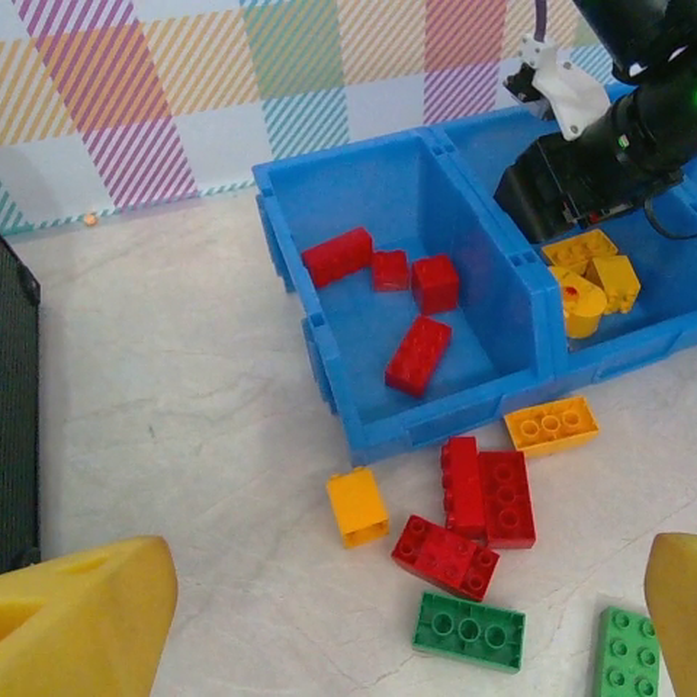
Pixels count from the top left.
Would a leftward move of the gripper carry it away from the yellow brick at (359,508)? True or false?
False.
Measured from the camera's view, what's the offset of the yellow brick at (359,508) from the green brick at (462,630) in left/right, up/down and forward/back? Measure in centimetres. No need to be exact.
6 cm to the left, then 7 cm up, then 3 cm forward.
